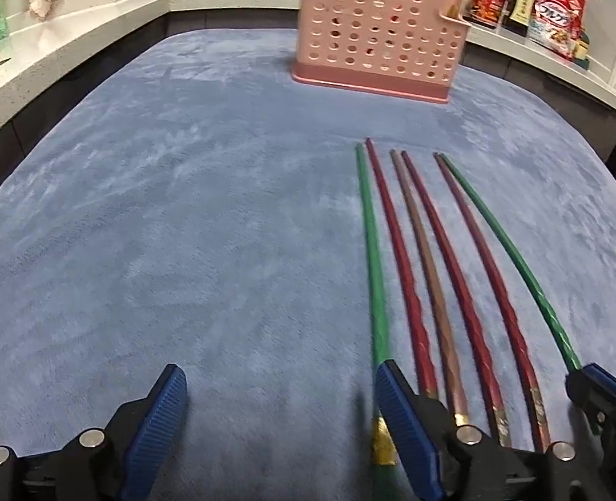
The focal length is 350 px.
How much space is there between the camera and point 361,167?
0.805 feet

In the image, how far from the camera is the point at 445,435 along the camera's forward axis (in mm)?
75

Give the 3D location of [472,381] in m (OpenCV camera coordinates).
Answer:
(0.081, 0.062, 0.148)

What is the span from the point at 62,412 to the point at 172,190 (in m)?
0.147

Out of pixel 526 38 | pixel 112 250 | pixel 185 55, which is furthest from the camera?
pixel 526 38

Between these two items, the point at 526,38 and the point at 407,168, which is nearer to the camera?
the point at 407,168

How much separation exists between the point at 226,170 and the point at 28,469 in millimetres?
206

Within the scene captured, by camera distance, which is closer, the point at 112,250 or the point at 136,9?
the point at 112,250

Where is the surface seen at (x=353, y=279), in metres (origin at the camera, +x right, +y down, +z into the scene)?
(0.024, 0.015, 0.181)

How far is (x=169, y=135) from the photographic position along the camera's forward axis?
0.836ft

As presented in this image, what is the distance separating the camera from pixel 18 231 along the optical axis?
0.176 meters

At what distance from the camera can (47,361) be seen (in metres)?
0.127

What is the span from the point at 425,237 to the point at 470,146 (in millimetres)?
159

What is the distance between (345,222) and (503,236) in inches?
4.56

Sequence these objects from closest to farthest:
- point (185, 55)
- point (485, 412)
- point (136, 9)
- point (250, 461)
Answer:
point (250, 461) → point (485, 412) → point (185, 55) → point (136, 9)

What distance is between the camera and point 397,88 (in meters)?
0.354

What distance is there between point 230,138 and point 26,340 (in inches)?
7.82

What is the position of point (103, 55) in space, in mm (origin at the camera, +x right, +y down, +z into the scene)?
(-302, -305, 408)

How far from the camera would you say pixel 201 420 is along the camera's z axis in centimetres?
12.4

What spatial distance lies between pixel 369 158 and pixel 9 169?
0.374 m

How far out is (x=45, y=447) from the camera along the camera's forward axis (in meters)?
0.101

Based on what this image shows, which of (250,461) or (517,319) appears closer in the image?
(250,461)

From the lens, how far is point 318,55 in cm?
32.8
